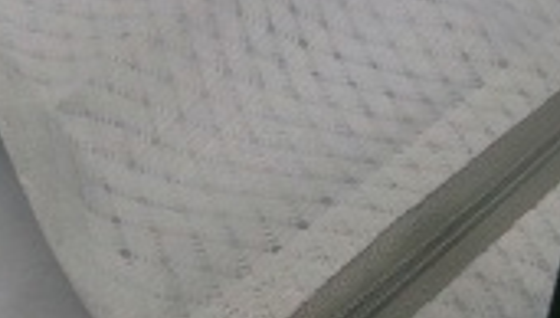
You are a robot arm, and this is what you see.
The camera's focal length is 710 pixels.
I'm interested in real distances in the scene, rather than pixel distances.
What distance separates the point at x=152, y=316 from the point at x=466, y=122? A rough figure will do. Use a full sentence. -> Measured in 3D, the distance from the point at x=152, y=316 to the point at x=466, y=122 is 75 mm.
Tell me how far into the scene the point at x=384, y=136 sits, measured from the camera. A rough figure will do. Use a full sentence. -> Seen from the camera, the point at x=384, y=136 lies at a depth of 148 mm.
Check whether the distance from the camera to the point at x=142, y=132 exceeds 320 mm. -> No
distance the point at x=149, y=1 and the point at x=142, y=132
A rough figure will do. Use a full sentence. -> distance from the point at x=149, y=1 to the point at x=142, y=132 is roughly 33 mm
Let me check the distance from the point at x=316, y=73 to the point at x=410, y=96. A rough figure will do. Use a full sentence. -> From the point at x=316, y=73 to the point at x=410, y=96 it is 20 mm.
